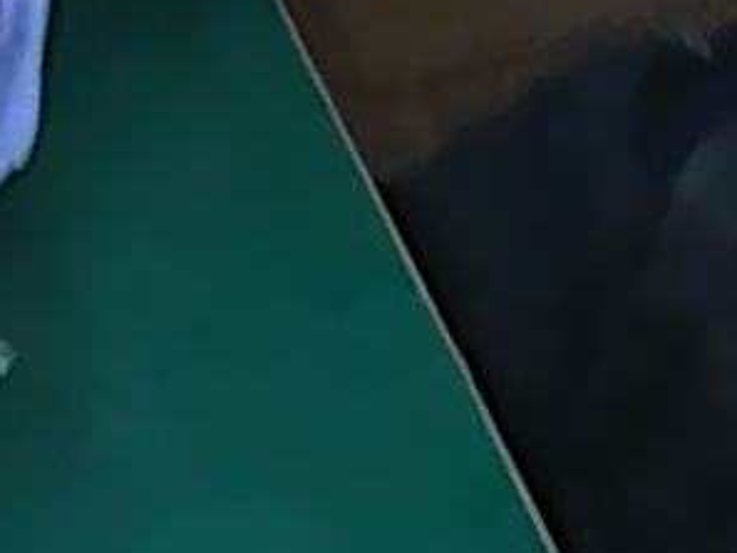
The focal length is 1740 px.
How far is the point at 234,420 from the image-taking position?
37.1 cm

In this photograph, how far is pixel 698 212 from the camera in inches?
17.86

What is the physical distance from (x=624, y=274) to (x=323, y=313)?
106mm

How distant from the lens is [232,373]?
1.235 feet

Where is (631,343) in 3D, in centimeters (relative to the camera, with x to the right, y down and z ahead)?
(6.7, 1.7, 45.0)

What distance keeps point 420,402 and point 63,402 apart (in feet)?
0.25

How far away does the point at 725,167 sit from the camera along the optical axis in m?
0.46

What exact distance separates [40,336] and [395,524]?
8.6 cm

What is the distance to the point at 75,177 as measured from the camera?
0.39 meters

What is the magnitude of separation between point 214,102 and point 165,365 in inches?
2.81

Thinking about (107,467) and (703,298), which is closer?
(107,467)

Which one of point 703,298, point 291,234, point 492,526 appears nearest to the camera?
point 492,526

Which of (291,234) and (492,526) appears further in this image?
(291,234)

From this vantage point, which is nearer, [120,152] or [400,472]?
[400,472]

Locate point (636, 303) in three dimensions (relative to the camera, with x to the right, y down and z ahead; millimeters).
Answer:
(69, 7, 454)

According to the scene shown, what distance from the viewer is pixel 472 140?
20.95 inches

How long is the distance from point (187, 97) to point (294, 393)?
8.1 centimetres

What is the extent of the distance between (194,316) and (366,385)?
0.04 meters

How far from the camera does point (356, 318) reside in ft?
1.26

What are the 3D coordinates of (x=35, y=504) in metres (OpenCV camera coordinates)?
(-0.068, 0.047, 0.352)

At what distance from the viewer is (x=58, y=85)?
0.40m

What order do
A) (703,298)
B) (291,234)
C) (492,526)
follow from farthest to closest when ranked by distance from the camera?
(703,298)
(291,234)
(492,526)

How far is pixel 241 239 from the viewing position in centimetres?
39.4
